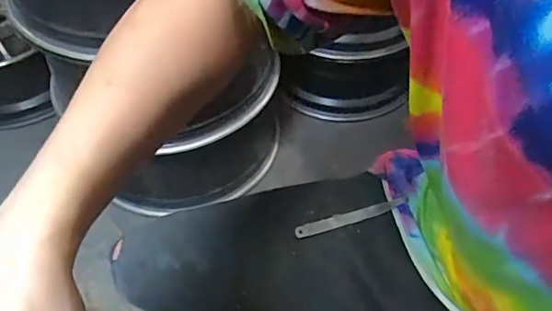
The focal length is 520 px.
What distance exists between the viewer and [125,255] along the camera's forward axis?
563mm

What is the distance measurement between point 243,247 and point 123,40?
0.29 m

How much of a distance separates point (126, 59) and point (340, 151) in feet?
3.14

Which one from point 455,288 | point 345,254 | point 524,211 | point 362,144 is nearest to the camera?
point 524,211

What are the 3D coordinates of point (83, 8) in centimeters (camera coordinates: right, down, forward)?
(-27.4, -20.8, 73.5)

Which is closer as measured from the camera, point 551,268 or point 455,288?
point 551,268

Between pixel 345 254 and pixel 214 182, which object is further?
pixel 214 182

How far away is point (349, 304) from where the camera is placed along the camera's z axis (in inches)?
20.36

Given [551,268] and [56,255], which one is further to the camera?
[551,268]

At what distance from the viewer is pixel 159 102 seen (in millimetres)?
319

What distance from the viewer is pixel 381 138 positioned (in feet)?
4.08

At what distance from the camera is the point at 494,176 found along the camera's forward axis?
1.050 ft

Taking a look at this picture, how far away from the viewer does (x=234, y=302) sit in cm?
54.5

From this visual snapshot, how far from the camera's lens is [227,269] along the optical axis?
542 mm

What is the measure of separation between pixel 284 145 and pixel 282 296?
0.69 m

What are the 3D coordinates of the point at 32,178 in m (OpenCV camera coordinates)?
(-0.133, 0.013, 0.283)

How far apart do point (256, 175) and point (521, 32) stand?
932 millimetres

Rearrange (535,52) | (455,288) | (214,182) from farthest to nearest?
(214,182), (455,288), (535,52)

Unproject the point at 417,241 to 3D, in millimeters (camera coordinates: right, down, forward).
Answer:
(141, 86, 514)

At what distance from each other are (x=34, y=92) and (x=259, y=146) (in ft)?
1.82

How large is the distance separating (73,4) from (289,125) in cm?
59.8

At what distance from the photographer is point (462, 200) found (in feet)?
1.22

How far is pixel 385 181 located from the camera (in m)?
0.56
